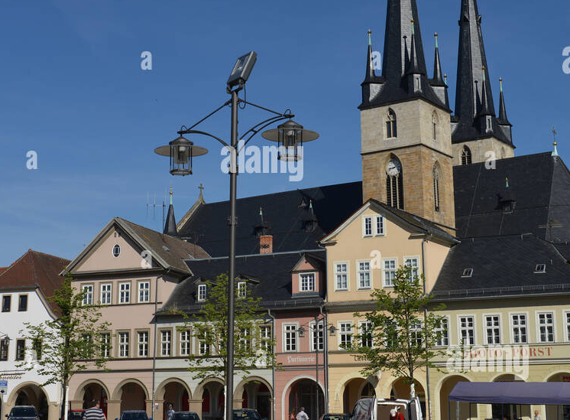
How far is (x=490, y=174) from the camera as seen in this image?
253 ft

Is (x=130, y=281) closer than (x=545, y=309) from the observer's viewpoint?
No

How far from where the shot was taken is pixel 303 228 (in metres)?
78.1

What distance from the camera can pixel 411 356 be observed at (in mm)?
45624

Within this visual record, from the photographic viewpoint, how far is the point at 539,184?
238 ft

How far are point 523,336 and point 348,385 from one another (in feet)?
36.1

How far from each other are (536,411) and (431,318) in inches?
291

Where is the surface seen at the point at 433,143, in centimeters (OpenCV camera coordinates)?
(1099, -492, 7290)

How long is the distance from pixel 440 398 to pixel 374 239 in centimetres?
989

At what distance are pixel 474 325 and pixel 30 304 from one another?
99.5ft

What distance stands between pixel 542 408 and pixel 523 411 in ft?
3.31

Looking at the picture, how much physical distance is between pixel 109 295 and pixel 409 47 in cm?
2911

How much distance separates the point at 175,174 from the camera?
63.7 ft

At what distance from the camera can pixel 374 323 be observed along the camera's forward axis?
47.7 m

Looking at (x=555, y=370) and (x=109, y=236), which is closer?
(x=555, y=370)

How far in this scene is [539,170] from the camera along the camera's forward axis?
7368 centimetres

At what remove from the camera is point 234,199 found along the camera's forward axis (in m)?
17.7

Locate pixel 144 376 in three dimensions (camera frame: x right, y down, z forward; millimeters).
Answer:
(-8950, 10578, 62619)

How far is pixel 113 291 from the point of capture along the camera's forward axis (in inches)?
2565

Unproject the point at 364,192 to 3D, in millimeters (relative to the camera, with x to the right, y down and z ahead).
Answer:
(5914, -1319, 73647)
